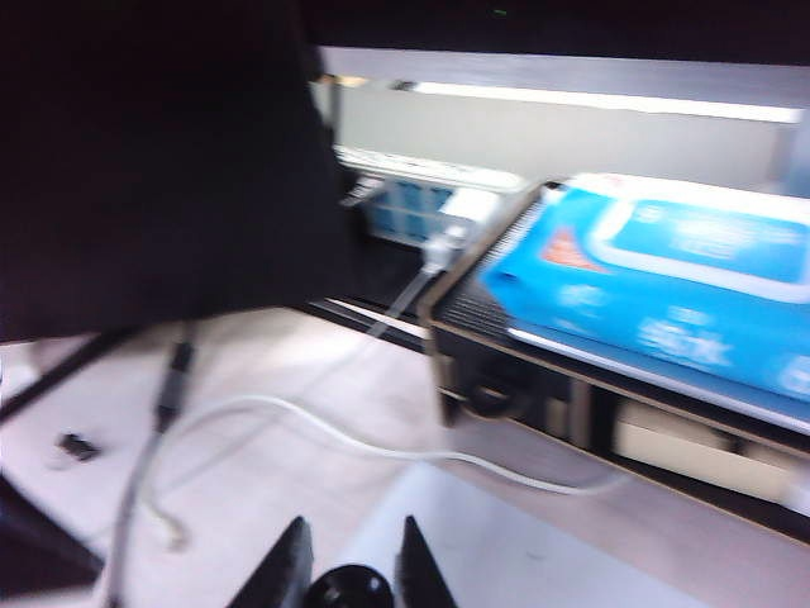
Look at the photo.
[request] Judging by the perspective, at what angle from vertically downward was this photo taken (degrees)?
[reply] 52
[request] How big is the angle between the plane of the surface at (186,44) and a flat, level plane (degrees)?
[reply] 88
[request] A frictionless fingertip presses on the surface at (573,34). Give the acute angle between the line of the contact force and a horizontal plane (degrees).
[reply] 3
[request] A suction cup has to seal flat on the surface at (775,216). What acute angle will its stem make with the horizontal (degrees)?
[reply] 89
